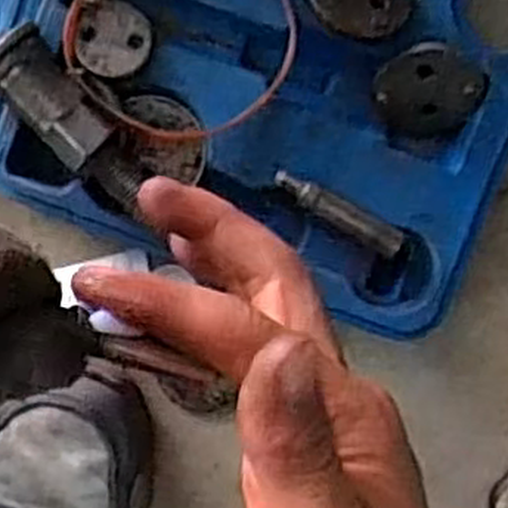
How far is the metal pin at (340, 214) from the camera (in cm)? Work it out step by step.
Edge pixels: (274, 177), (402, 248)
Real size ~ 5.7 cm
Apparent size = sqrt((402 - 274)**2 + (248 - 177)**2) = 146 px
Focal length ~ 950 px
Distance from the camera = focal length * real size / apparent size = 950 * 5.7 / 146 = 37.1 cm
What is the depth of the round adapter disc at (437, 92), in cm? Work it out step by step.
Edge pixels: (371, 89), (487, 89)
Real size ~ 4.5 cm
Apparent size = 487 - 371 = 116 px
Distance from the camera = focal length * real size / apparent size = 950 * 4.5 / 116 = 36.9 cm
